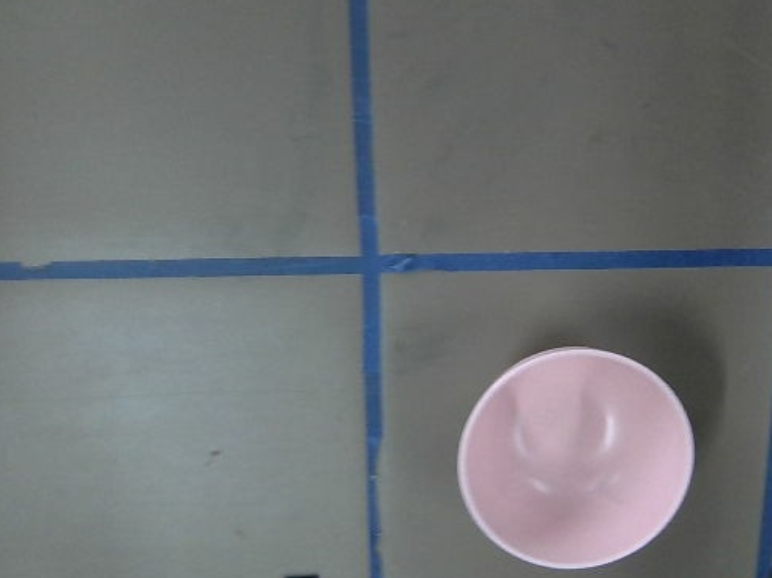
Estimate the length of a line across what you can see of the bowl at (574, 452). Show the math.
True size ≈ 12.0 cm
Edges: (459, 457), (692, 457)
Apparent size = 692 - 459 = 233 px
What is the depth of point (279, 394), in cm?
42.0
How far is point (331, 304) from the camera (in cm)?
40.9
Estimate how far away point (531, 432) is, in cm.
42.7
